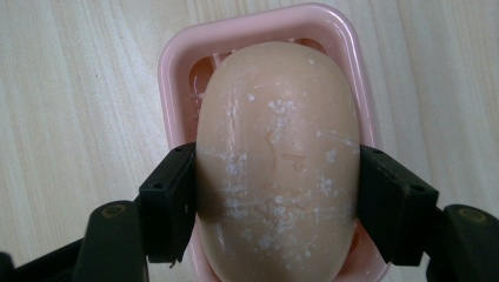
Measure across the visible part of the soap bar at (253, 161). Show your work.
Physical size ~ 4.9 cm
Opposite edges: (197, 161), (359, 161)
Apparent size = 359 - 197 = 162 px
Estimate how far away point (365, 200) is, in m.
0.08
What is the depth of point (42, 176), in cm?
14.5
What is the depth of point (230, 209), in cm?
7.3
